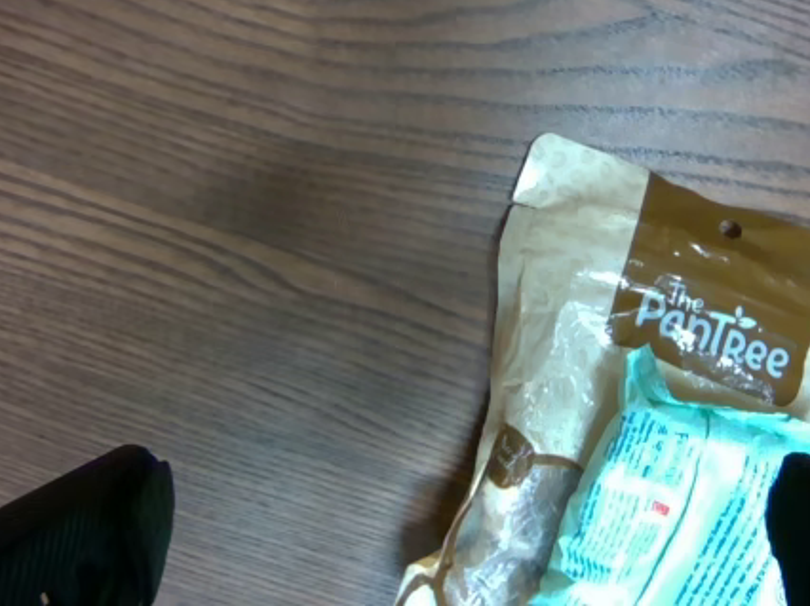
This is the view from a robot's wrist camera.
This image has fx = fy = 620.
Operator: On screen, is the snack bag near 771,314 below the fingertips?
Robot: no
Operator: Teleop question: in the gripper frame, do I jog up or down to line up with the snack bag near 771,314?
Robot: down
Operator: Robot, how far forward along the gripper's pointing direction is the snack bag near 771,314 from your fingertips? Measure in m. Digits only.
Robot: 0.110
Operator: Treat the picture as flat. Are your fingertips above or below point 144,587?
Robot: above
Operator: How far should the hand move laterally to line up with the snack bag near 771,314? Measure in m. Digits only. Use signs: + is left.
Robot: -0.107
